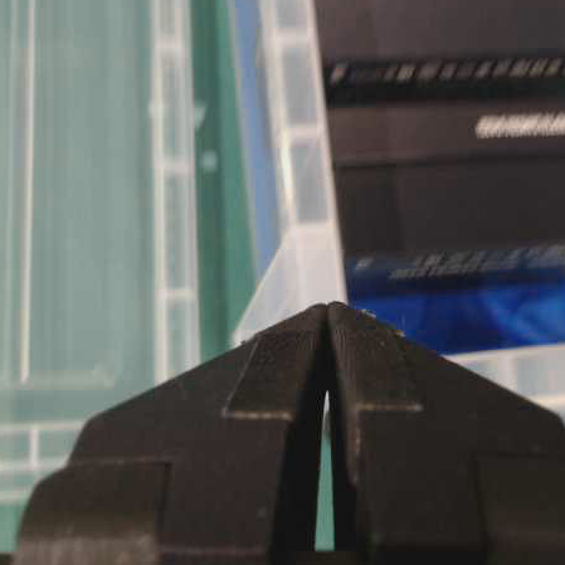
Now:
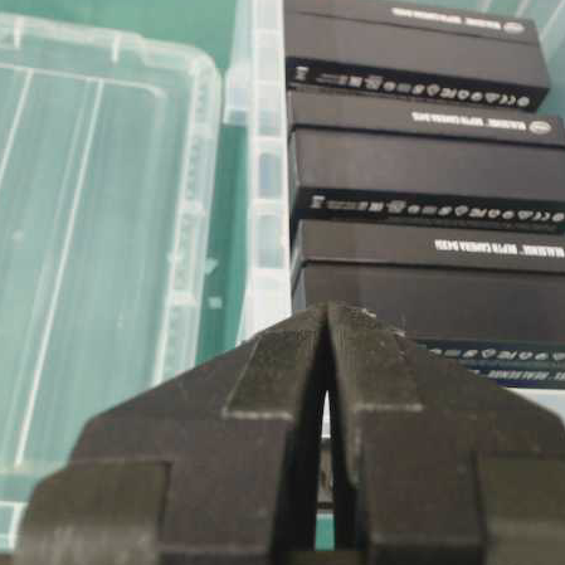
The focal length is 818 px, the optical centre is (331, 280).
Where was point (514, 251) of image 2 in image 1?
[564, 128]
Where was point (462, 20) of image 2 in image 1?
out of view
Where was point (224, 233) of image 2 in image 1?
[210, 77]
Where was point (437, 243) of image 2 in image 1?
[478, 128]
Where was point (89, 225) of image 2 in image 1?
[51, 82]
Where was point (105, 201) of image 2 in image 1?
[64, 48]
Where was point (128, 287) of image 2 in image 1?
[110, 157]
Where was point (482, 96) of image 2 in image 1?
out of view
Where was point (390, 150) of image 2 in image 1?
[418, 1]
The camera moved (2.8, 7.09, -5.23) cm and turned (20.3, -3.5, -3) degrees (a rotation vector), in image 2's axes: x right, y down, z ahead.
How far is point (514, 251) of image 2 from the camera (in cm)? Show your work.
In image 1: (564, 128)
Lens distortion: small
With the camera's turn undone = (564, 128) rotated by (-20.3, 3.5, 3) degrees = (620, 435)
Shift in y = 435 − 251 = 184 px
Pixels from centre = 435 − 280 = 155 px
Depth = (focal length × move down − pixels from centre × move ahead) / shift = (818 × 7.09 − 155 × (-5.23)) / 184 = (5799.62 − (-810.65)) / 184 = 6610.27 / 184 = 35.9 cm
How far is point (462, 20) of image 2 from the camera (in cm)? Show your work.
In image 1: out of view, so can't triangulate
Estimated depth ≈ 43.9 cm
